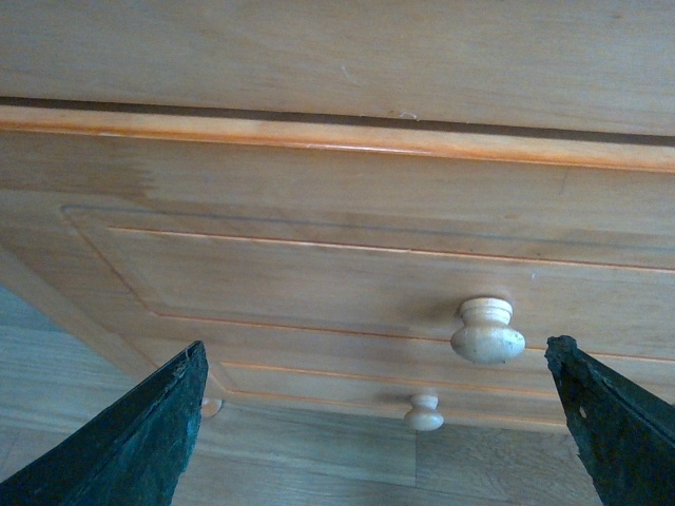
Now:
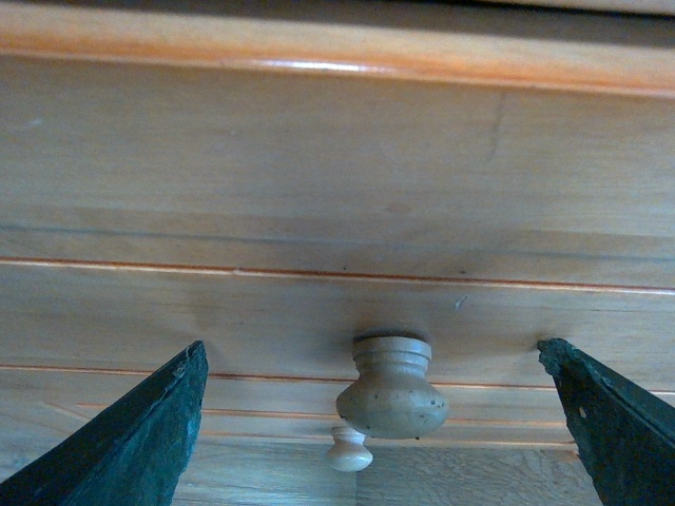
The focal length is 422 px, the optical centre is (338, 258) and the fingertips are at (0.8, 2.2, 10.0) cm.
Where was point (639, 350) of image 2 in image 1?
[653, 317]
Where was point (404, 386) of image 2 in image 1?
[498, 325]
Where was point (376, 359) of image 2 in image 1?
[478, 311]
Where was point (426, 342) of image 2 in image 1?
[509, 303]
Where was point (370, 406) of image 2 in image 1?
[477, 336]
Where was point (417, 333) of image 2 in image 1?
[504, 296]
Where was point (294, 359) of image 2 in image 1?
[413, 318]
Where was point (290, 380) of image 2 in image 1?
[402, 338]
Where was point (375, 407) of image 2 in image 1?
[480, 337]
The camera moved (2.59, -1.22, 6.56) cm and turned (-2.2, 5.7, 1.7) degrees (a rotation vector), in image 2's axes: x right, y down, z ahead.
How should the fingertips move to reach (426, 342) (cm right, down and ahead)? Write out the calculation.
In image 1: (509, 303)
Lens distortion: small
With the camera's turn undone = (509, 303) rotated by (2.2, -5.7, -1.7) degrees = (462, 281)
Disparity in y = 281 - 342 = -61 px
Pixels from centre = 281 - 258 = 23 px
Depth = (focal length * move down - pixels from centre * move ahead) / disparity = (422 * (-1.22) - 23 * 6.56) / (-61) = (-514.84 - 150.88) / (-61) = -665.72 / (-61) = 10.9 cm
Right of the camera = (x - centre x) * depth / focal length = (426 - 338) * 10.9 / 422 = 2.3 cm
Down from the camera = (y - centre y) * depth / focal length = (342 - 258) * 10.9 / 422 = 2.2 cm
From the fingertips = (right, down, depth) - fingertips = (2.3, 2.2, 10.9) - (0.8, 2.2, 10.0) = (1.5, 0.0, 0.9) cm
Between the fingers? maybe
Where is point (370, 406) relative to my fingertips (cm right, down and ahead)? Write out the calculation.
In image 1: (477, 336)
Lens distortion: small
With the camera's turn undone = (477, 336) rotated by (2.2, -5.7, -1.7) degrees = (433, 314)
Disparity in y = 314 - 406 = -92 px
Pixels from centre = 314 - 258 = 56 px
Depth = (focal length * move down - pixels from centre * move ahead) / disparity = (422 * (-1.22) - 56 * 6.56) / (-92) = (-514.84 - 367.36) / (-92) = -882.2 / (-92) = 9.6 cm
Right of the camera = (x - centre x) * depth / focal length = (370 - 338) * 9.6 / 422 = 0.7 cm
Down from the camera = (y - centre y) * depth / focal length = (406 - 258) * 9.6 / 422 = 3.4 cm
From the fingertips = (right, down, depth) - fingertips = (0.7, 3.4, 9.6) - (0.8, 2.2, 10.0) = (-0.1, 1.2, -0.4) cm
Between the fingers? yes
